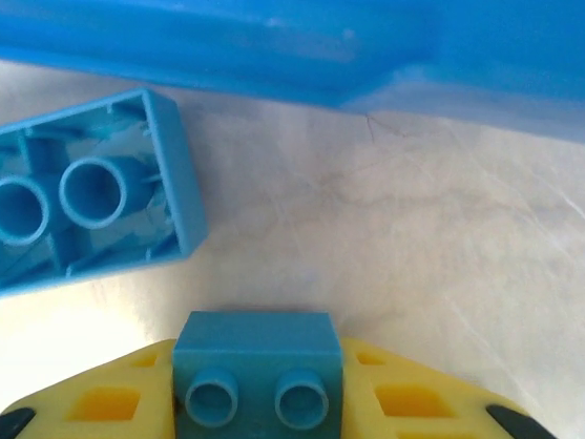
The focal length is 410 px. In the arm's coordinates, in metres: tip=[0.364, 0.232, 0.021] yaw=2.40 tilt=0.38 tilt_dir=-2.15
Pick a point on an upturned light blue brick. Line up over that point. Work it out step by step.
Upturned light blue brick: pixel (45, 206)
Going straight down, the gripper lands at: (256, 362)
Error right in the image ~ -0.039 m
Error up in the image ~ 0.038 m
Image right, in the arm's axes = (cos(yaw), sin(yaw)) = (cos(2.40), sin(2.40)) = (-0.737, 0.675)
Image up, in the arm's axes = (-sin(yaw), cos(yaw)) = (-0.675, -0.737)
Move = error right * image right + error up * image up = -0.039 * (-0.737, 0.675) + 0.038 * (-0.675, -0.737) = (0.003, -0.054) m
Target = tip + move = (0.364, 0.232) + (0.003, -0.054) = (0.367, 0.178) m
Distance to move = sqrt(0.003**2 + (-0.054)**2) = 0.054 m
Lined up already (within 0.02 m)? 0.054 >= 0.02, so no
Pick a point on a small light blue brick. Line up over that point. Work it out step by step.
Small light blue brick: pixel (256, 374)
Going straight down, the gripper lands at: (256, 362)
Error right in the image ~ 0.000 m
Error up in the image ~ 0.007 m (measured in the arm's xy plane; from this camera angle, the point appears below the landing spot)
Image right, in the arm's axes = (cos(yaw), sin(yaw)) = (cos(2.40), sin(2.40)) = (-0.737, 0.675)
Image up, in the arm's axes = (-sin(yaw), cos(yaw)) = (-0.675, -0.737)
Move = error right * image right + error up * image up = 0.000 * (-0.737, 0.675) + 0.007 * (-0.675, -0.737) = (-0.005, -0.005) m
Target = tip + move = (0.364, 0.232) + (-0.005, -0.005) = (0.359, 0.227) m
Distance to move = sqrt((-0.005)**2 + (-0.005)**2) = 0.007 m
Lined up already (within 0.02 m)? 0.007 < 0.02, so yes
